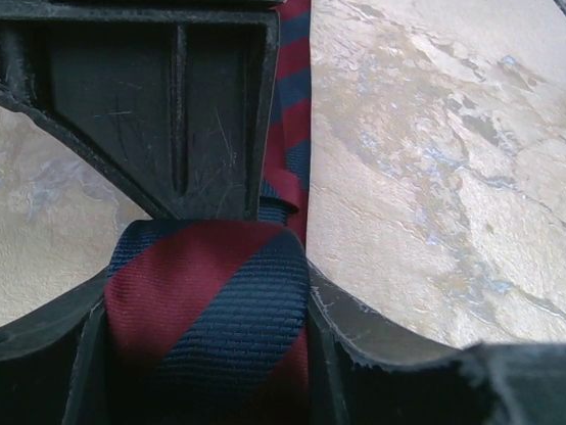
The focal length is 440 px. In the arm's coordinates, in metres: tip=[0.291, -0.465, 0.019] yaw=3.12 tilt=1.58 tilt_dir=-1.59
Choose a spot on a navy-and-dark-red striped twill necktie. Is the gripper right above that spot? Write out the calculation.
Navy-and-dark-red striped twill necktie: pixel (207, 277)
Going straight down, the gripper lands at: (217, 254)
Offset right in the image ≈ -0.002 m
Offset up in the image ≈ -0.033 m
Image right, in the arm's axes = (cos(yaw), sin(yaw)) = (cos(3.12), sin(3.12)) = (-1.000, 0.022)
Image up, in the arm's axes = (-sin(yaw), cos(yaw)) = (-0.022, -1.000)
Move = offset right × image right + offset up × image up = -0.002 × (-1.000, 0.022) + (-0.033) × (-0.022, -1.000) = (0.003, 0.033) m
New position = tip + move = (0.291, -0.465) + (0.003, 0.033) = (0.294, -0.432) m
Length of the move = √(0.003² + 0.033²) = 0.033 m
Lined up (within 0.02 m)? 0.033 ≥ 0.02, so no
